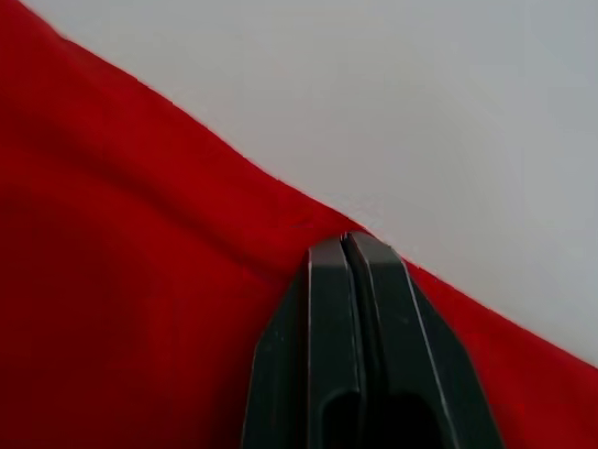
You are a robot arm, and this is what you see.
1. Depth to the surface at (101, 153), please. In inches, please.
3.7 inches
2. Kindly provide the distance between the surface at (101, 153) and the surface at (155, 259). In inches, please.
1.1 inches
3. Give the depth of the surface at (82, 154) relative to the camera. In inches, please.
3.7 inches
